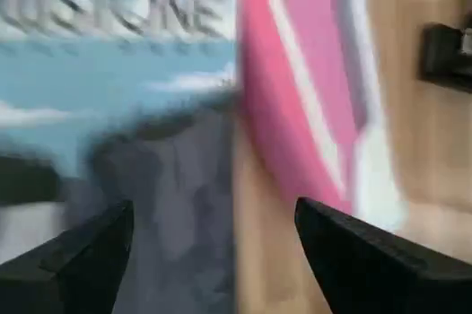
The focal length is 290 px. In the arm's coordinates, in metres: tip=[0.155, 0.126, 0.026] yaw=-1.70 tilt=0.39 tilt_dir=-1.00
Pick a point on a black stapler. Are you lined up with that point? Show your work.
Black stapler: pixel (450, 55)
Going straight down, the gripper lands at: (184, 184)
Error right in the image ≈ 0.196 m
Error up in the image ≈ 0.082 m
Image right, in the arm's axes = (cos(yaw), sin(yaw)) = (cos(-1.70), sin(-1.70)) = (-0.129, -0.992)
Image up, in the arm's axes = (-sin(yaw), cos(yaw)) = (0.992, -0.129)
Move = error right × image right + error up × image up = 0.196 × (-0.129, -0.992) + 0.082 × (0.992, -0.129) = (0.056, -0.205) m
New position = tip + move = (0.155, 0.126) + (0.056, -0.205) = (0.211, -0.079) m
Length of the move = √(0.056² + (-0.205)²) = 0.213 m
Lined up (within 0.02 m)? 0.213 ≥ 0.02, so no
